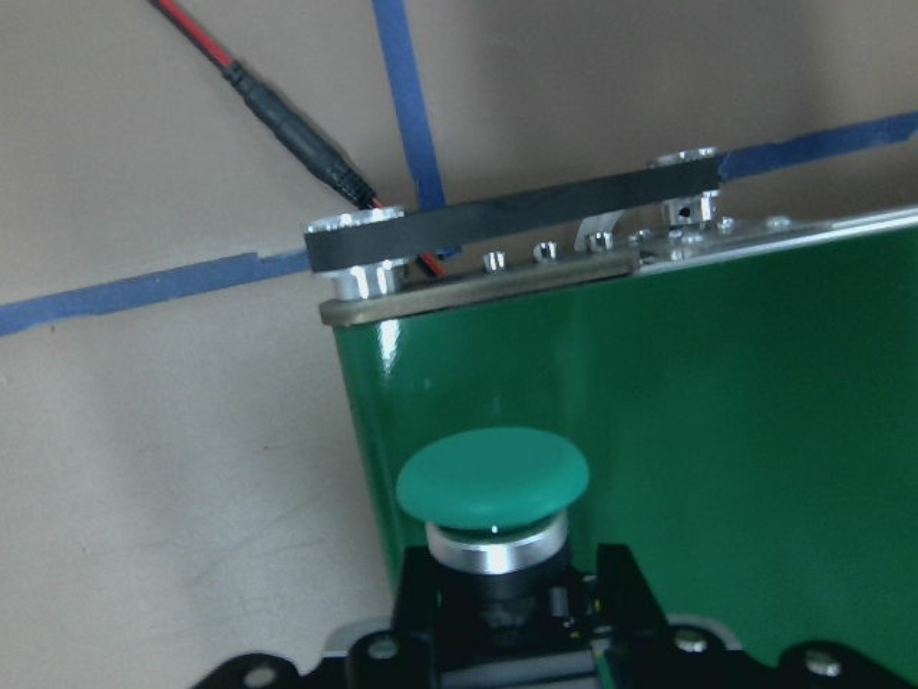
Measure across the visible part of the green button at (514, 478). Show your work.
Actual span ≈ 4.2 cm
Endpoints: (399, 478), (587, 478)
Span in the image = 587 - 399 = 188 px
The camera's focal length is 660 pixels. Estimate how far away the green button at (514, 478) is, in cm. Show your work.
Depth = focal length · actual span / span in the image = 660 · 4.2 / 188 = 14.7 cm
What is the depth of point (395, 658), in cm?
11.0
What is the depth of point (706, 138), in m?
0.237
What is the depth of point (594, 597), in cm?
14.6
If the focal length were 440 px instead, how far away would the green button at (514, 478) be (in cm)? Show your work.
Depth = focal length · actual span / span in the image = 440 · 4.2 / 188 = 9.8 cm
